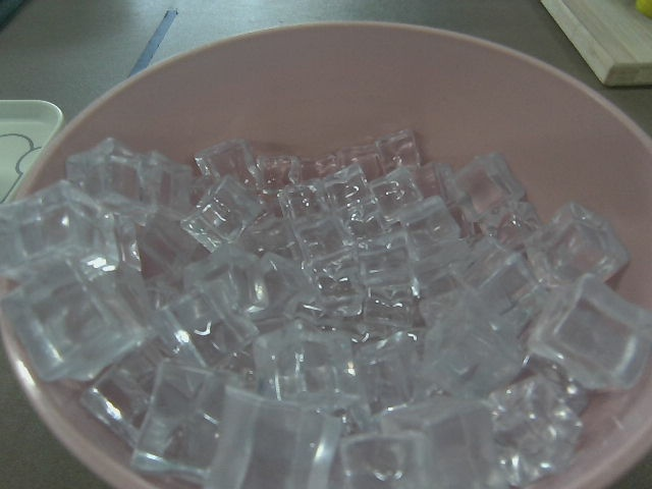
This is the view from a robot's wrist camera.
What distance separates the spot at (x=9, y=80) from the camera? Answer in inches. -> Roughly 14.5 in.
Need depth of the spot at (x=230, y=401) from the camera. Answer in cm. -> Its depth is about 10.7 cm.
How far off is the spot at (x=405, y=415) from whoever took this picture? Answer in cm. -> About 11.7 cm from the camera.
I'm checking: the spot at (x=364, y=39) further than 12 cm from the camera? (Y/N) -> Y
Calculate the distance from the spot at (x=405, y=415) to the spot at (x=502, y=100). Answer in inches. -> Somewhere around 5.6 in.
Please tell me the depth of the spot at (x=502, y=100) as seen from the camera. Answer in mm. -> Around 199 mm.
